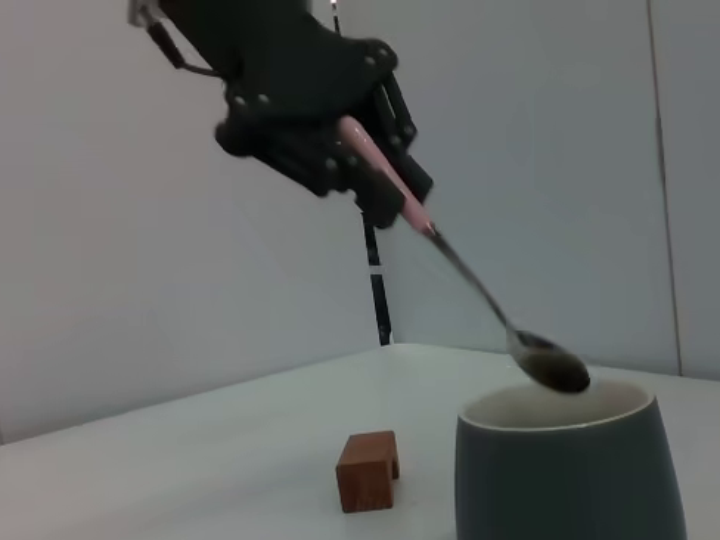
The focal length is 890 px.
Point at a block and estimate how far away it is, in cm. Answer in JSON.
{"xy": [368, 468], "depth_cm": 54.5}
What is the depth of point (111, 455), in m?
0.762
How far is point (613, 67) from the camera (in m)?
0.710
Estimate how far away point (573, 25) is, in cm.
73.1
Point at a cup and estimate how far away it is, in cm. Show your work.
Position in the image: (567, 495)
Edge pixels: (456, 521), (680, 507)
Size in the image = sqrt((680 - 456)^2 + (521 - 507)^2) = 224 px
Real size: about 9.3 cm
Depth = focal length * real size / size in the image = 890 * 9.3 / 224 = 37.0 cm
